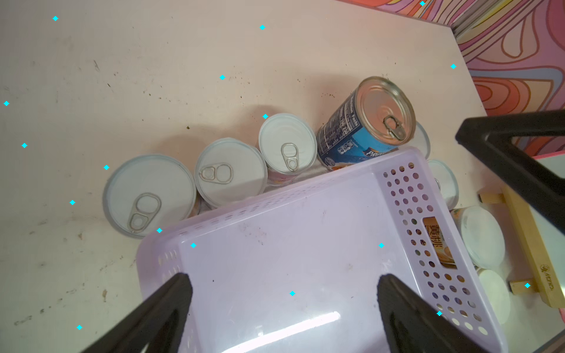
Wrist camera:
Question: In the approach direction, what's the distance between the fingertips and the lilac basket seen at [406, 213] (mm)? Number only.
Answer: 182

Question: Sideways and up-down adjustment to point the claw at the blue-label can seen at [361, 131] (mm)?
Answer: right: 89 and up: 26

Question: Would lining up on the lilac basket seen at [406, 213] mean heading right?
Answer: Yes

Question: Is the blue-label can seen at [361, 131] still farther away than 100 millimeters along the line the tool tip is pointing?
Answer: Yes

